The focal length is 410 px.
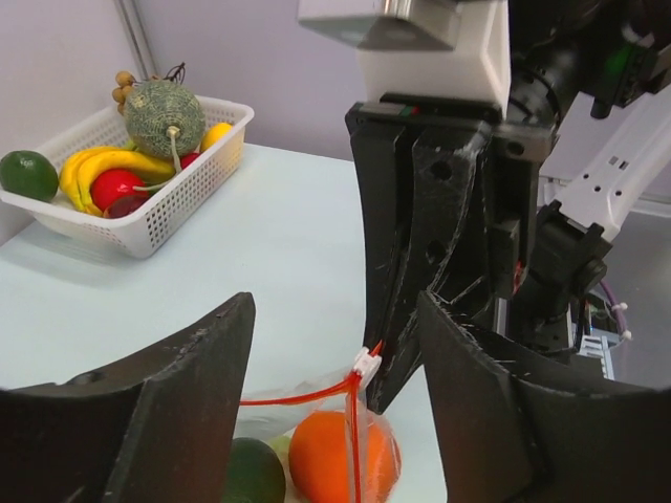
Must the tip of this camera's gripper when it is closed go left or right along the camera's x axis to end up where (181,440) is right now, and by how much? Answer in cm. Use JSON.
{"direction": "left", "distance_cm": 3.0}

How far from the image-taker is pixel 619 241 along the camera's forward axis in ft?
2.025

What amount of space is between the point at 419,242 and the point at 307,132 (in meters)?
0.721

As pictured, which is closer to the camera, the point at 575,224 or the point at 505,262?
the point at 505,262

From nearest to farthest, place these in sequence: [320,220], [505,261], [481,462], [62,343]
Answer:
[481,462], [505,261], [62,343], [320,220]

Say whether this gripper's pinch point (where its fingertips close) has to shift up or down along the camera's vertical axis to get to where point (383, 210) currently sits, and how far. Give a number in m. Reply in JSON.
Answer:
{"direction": "up", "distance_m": 0.036}

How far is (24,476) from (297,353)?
447 millimetres

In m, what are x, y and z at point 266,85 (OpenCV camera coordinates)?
(-0.140, -0.328, 0.790)

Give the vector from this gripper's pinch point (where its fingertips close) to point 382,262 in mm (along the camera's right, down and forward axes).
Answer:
(20, -14, 23)

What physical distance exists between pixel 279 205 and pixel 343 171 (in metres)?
0.150

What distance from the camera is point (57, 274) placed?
58.4cm

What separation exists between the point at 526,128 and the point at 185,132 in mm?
606

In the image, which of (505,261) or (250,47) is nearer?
(505,261)

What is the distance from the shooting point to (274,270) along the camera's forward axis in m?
0.580

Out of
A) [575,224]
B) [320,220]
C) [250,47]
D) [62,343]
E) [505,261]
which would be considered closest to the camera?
[505,261]

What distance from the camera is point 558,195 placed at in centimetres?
42.5

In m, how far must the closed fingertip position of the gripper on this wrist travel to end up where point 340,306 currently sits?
0.387

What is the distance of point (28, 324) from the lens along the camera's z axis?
1.703 ft

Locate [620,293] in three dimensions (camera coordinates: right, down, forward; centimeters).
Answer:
(37.7, 5.3, 54.4)

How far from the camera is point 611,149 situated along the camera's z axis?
1.306 ft

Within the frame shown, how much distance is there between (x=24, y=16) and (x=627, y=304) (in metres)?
0.939

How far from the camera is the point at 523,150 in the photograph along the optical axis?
14.4 centimetres

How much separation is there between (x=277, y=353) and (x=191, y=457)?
0.405 meters

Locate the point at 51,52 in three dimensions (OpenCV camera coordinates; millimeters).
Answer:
(-458, -322, 647)

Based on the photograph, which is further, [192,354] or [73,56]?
[73,56]

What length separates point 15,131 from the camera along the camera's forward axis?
0.621 meters

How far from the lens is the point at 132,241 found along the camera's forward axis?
55.9 cm
